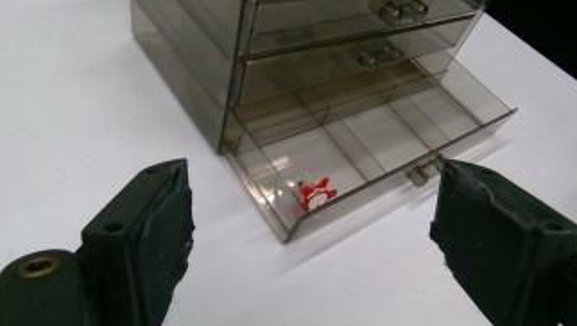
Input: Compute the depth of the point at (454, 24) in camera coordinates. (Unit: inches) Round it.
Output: It's 12 inches away.
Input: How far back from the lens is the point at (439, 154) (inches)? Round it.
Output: 10 inches from the camera.
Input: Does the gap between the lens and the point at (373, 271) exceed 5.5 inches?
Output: yes
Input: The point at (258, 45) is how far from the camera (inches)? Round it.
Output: The camera is 8 inches from the point at (258, 45).
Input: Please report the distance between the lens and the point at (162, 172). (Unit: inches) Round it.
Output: 4 inches.
